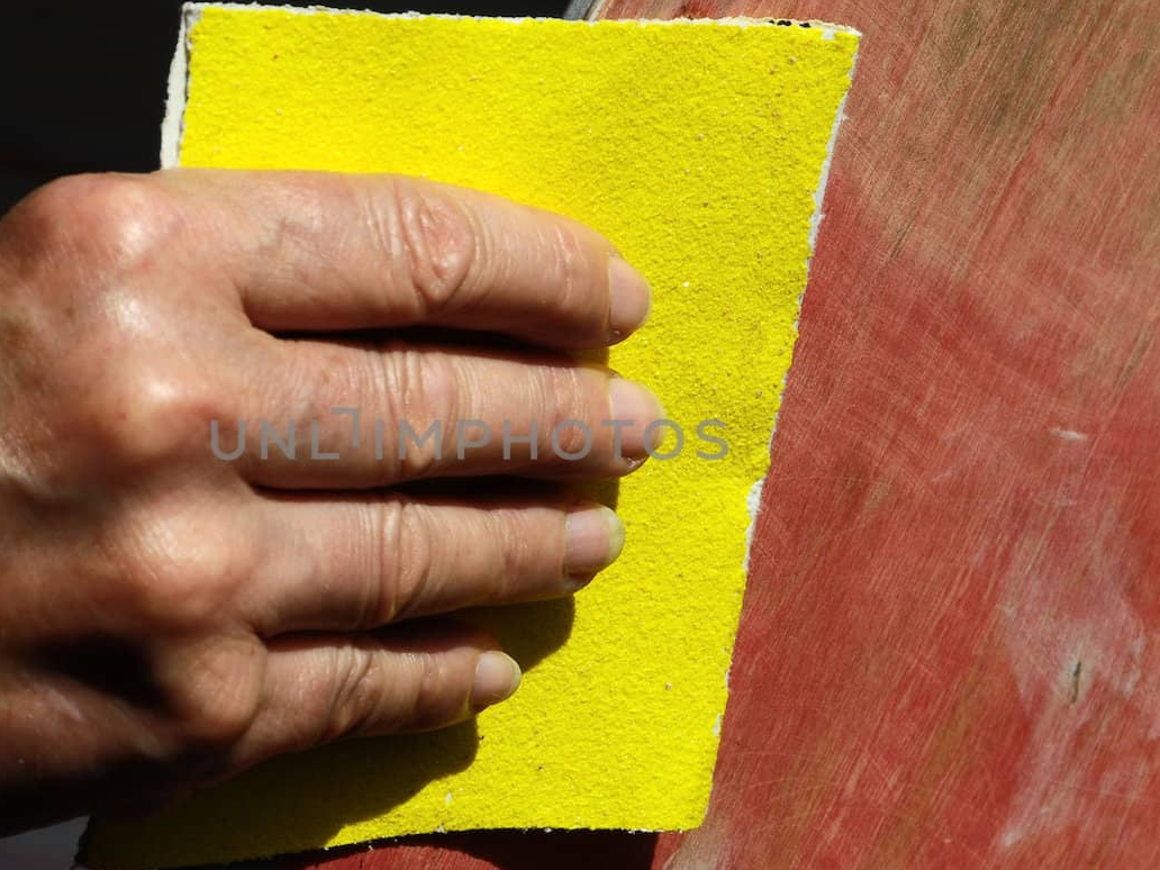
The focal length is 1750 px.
the yellow sanding sponge range from camera: 26 centimeters
the spot at (384, 832) camera distance: 26 centimeters
measured depth of the spot at (187, 334): 23 centimeters
distance from camera to the spot at (254, 501): 24 centimeters
